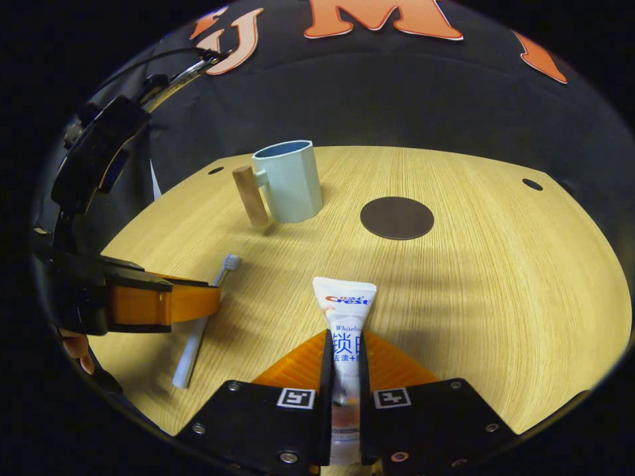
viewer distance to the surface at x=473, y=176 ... 28cm
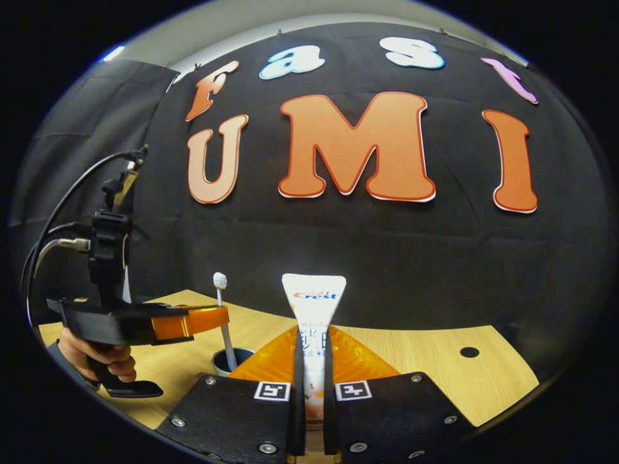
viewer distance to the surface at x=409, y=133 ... 34cm
